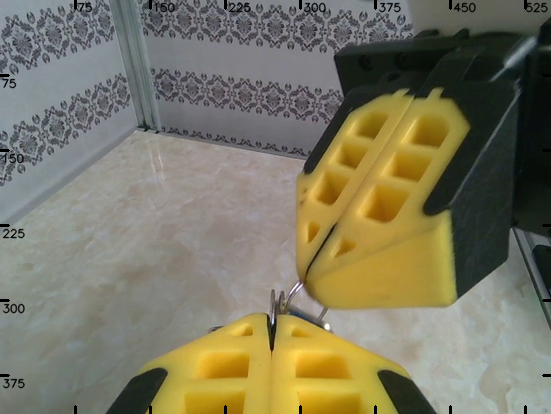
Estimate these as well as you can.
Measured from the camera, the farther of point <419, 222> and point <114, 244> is point <114, 244>.
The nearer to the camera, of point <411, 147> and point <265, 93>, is point <411, 147>.
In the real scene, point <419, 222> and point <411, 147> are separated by 2.4 cm, point to point.
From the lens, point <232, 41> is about 63.4 cm away.
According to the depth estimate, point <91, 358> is 33.8 cm from the camera.
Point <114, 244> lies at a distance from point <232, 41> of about 42.7 cm.
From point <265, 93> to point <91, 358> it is 53.9 cm.
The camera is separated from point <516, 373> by 33.2 cm.
